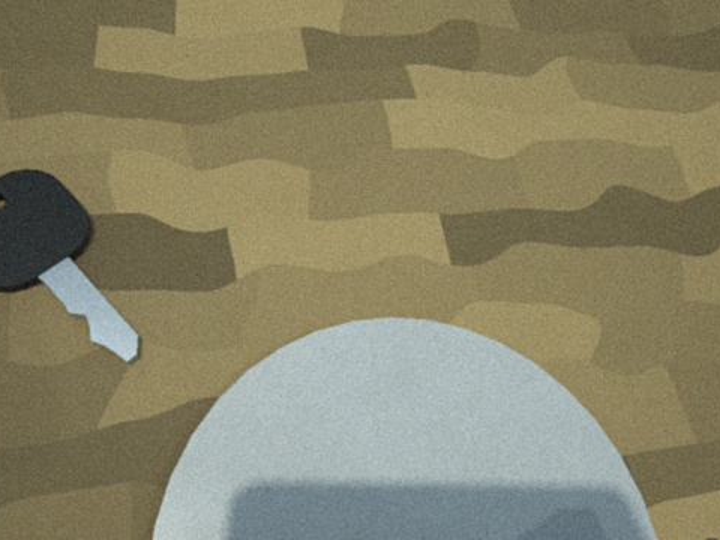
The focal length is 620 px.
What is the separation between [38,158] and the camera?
0.449ft

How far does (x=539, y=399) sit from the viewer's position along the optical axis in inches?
4.88

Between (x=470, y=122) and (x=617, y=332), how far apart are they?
0.209ft

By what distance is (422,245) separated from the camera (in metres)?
0.142

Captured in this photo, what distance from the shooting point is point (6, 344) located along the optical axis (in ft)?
0.383

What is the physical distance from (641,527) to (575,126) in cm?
10.0

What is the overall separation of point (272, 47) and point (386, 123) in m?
0.038

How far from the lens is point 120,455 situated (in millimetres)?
111

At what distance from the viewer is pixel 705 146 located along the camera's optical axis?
0.558 feet

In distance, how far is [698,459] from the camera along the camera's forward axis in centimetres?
12.8

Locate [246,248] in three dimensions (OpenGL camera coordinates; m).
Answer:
(-0.025, 0.005, -0.134)

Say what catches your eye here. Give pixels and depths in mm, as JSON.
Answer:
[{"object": "key", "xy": [33, 249], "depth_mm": 123}]

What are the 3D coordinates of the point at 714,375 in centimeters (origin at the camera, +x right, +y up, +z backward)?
(7.8, -2.3, -13.7)

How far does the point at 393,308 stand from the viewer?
0.133 m
